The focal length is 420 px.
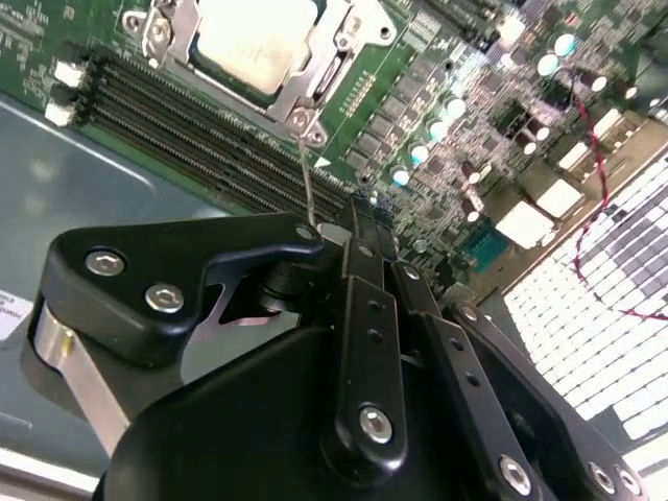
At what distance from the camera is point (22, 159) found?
0.179m

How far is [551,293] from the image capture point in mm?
182

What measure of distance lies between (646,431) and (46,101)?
0.903ft

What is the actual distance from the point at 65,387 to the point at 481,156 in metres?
0.193

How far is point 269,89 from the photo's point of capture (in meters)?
0.184

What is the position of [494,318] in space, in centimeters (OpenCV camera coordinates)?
(8.0, 3.5, 20.5)

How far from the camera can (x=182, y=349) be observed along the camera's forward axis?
7.4 centimetres

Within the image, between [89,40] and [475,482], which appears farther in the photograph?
[89,40]

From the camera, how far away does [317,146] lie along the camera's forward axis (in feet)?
0.672

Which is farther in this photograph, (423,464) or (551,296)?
(551,296)

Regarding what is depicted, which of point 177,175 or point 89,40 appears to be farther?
point 177,175

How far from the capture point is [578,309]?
16.7 centimetres

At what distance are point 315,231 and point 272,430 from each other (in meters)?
0.064

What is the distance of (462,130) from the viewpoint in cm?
19.9

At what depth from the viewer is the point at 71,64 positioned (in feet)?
0.570

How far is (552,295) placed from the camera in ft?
0.595

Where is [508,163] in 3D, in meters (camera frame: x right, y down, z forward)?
(0.089, -0.043, 0.207)

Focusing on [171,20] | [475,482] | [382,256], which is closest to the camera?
[475,482]

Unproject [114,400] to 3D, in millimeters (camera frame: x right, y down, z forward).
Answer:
(-34, 24, 64)

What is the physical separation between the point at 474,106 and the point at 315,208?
92 millimetres

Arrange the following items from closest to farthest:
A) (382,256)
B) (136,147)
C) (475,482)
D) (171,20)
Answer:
(475,482) → (382,256) → (171,20) → (136,147)

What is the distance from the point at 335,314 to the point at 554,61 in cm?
15.5

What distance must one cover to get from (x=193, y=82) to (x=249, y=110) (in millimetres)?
28
